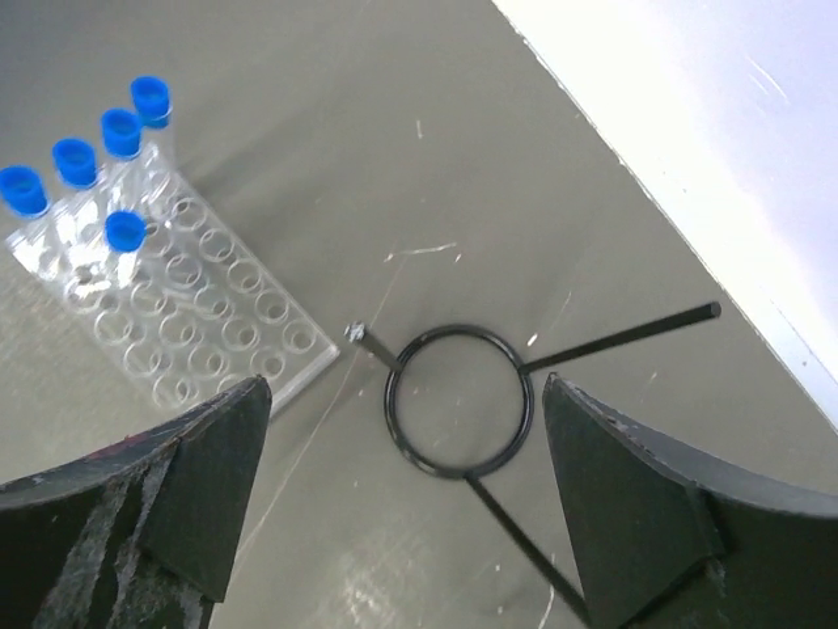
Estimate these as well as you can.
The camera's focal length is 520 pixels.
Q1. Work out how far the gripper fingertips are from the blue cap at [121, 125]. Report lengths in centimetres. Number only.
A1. 14.0

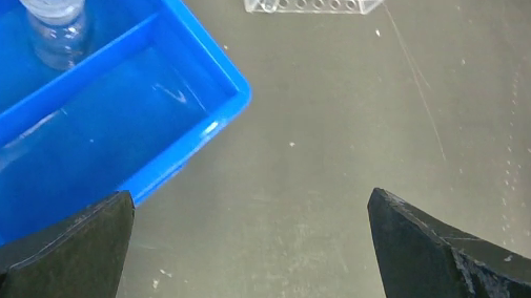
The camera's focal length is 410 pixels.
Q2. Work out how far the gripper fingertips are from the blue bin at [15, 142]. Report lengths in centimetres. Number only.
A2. 22.9

